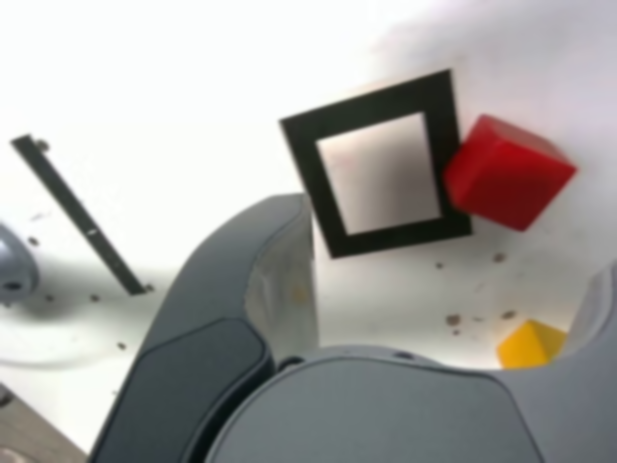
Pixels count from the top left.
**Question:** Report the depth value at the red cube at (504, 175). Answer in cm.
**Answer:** 17.8 centimetres or so.

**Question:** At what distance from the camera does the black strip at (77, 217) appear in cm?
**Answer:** I'd say 29.2 centimetres.

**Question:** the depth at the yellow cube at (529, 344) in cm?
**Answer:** I'd say 26.9 centimetres.

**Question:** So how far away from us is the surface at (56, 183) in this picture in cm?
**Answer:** Around 27.6 centimetres.

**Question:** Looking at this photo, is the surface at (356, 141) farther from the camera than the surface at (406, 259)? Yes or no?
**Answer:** No

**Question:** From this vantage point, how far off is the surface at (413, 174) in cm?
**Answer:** About 22.8 centimetres from the camera.

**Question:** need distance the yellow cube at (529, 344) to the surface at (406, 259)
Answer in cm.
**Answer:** Around 11.0 centimetres.

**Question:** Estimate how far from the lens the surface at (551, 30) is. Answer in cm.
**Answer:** Roughly 17.6 centimetres from the viewpoint.

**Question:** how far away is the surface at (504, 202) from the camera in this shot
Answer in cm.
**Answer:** About 18.6 centimetres.

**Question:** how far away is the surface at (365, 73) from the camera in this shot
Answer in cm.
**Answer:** About 20.0 centimetres from the camera.

